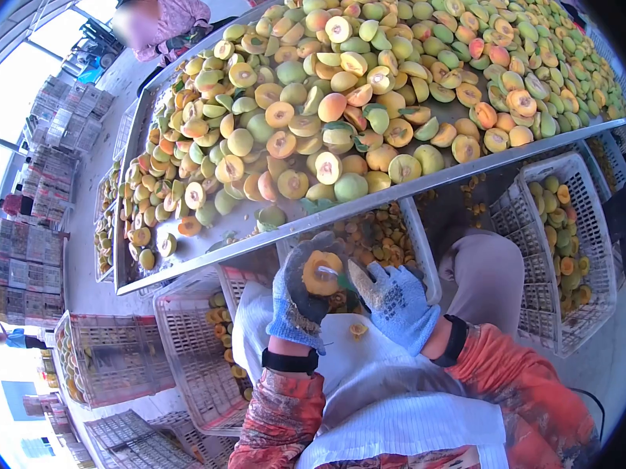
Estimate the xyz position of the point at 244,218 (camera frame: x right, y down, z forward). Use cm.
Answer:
(-15.1, -3.5, 51.7)

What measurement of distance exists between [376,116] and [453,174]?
6.65 inches

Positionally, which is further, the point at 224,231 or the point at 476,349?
the point at 224,231

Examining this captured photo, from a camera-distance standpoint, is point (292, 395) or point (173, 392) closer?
point (292, 395)

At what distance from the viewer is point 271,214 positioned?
46.6 centimetres

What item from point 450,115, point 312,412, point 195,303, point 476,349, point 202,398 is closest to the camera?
point 476,349

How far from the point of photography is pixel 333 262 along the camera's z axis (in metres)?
0.32

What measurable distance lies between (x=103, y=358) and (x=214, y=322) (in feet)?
1.63

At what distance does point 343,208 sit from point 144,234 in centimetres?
61.0

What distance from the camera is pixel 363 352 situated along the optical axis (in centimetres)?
42.2

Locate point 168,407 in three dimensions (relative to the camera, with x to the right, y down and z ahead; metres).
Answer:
(-0.878, 1.079, 0.991)

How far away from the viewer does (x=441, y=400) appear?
20.4cm

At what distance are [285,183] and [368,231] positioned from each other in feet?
0.97

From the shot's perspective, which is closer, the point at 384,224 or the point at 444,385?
the point at 444,385

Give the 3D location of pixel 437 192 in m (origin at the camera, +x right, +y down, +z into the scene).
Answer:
(0.465, -0.157, 0.799)

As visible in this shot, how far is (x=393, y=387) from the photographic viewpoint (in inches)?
11.23

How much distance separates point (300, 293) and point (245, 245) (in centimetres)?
21.4

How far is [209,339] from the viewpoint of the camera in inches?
33.14

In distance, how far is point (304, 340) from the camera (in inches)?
10.38

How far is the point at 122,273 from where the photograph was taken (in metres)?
0.65

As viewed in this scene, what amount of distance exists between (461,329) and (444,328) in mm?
23

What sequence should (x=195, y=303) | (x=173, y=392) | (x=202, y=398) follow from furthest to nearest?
(x=173, y=392) > (x=195, y=303) > (x=202, y=398)

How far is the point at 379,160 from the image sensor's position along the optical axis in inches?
16.53
